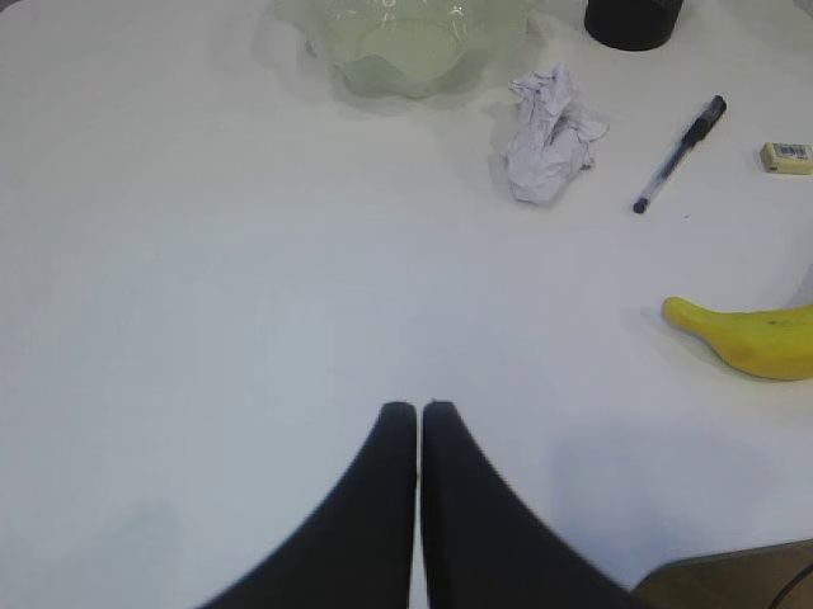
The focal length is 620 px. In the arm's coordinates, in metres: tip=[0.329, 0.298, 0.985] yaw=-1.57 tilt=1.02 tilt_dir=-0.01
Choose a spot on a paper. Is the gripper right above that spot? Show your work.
Paper: pixel (549, 138)
Where the gripper would land: below the image
Error right in the image ≈ 0.104 m
Error up in the image ≈ 0.316 m
Image right, in the arm's axes = (cos(yaw), sin(yaw)) = (cos(-1.57), sin(-1.57)) = (0.001, -1.000)
Image up, in the arm's axes = (-sin(yaw), cos(yaw)) = (1.000, 0.001)
Move = error right * image right + error up * image up = 0.104 * (0.001, -1.000) + 0.316 * (1.000, 0.001) = (0.316, -0.104) m
Target = tip + move = (0.329, 0.298) + (0.316, -0.104) = (0.645, 0.194) m
Distance to move = sqrt(0.316^2 + (-0.104)^2) = 0.333 m
Lined up (within 0.02 m)? 0.333 >= 0.02, so no
